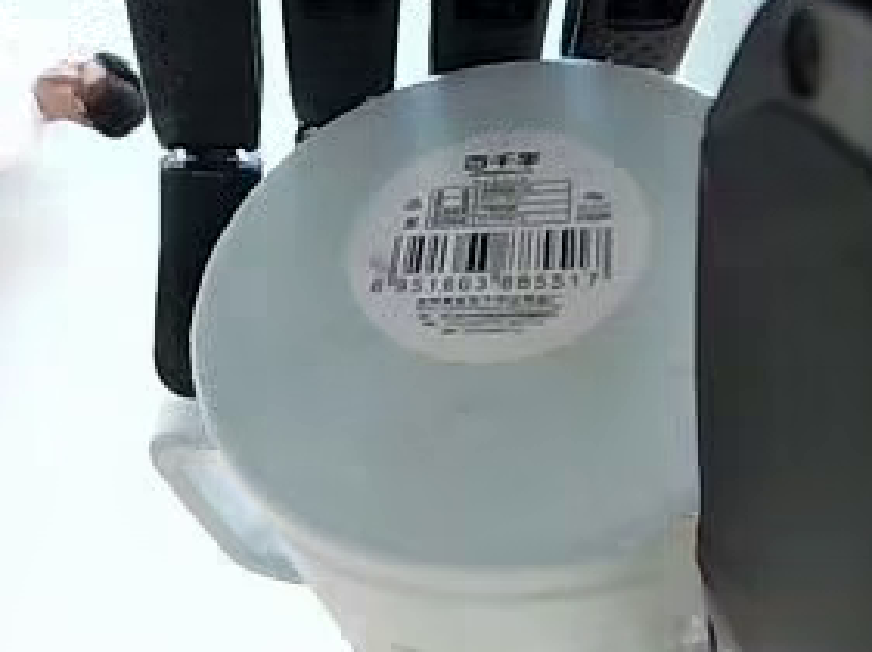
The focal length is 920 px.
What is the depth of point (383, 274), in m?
0.093
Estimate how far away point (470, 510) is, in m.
0.074
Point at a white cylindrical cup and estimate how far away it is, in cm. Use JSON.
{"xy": [445, 324], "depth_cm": 8.6}
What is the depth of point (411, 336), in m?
0.087
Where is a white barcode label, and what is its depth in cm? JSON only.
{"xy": [501, 246], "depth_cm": 9.1}
